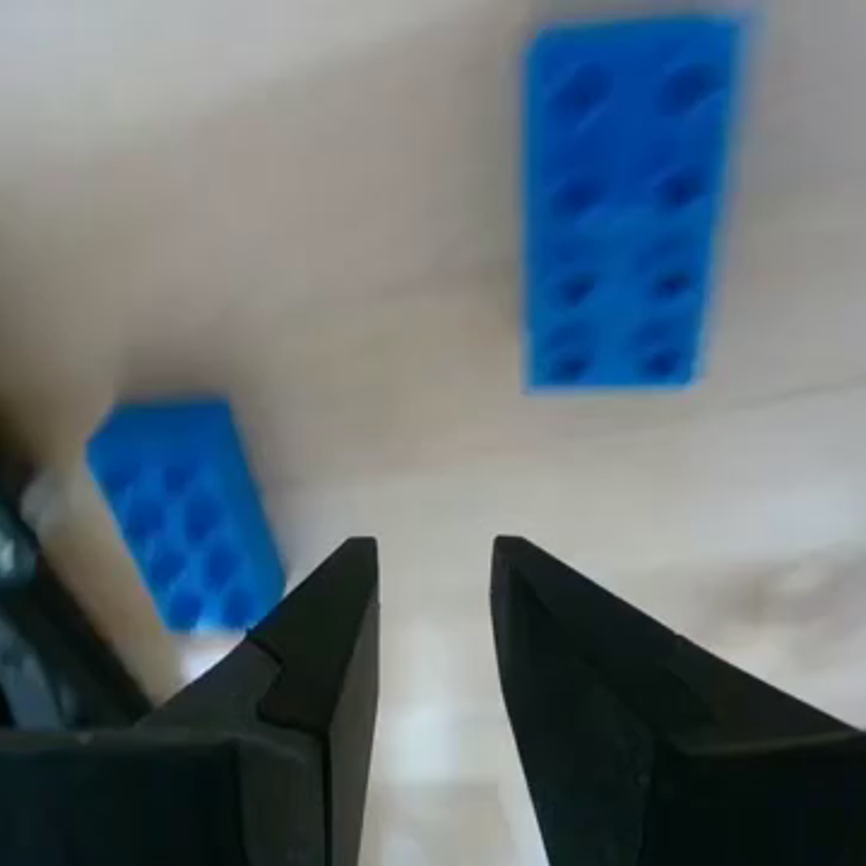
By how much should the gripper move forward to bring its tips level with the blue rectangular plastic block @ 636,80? Around 3.9 cm
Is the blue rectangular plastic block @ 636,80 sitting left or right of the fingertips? Right
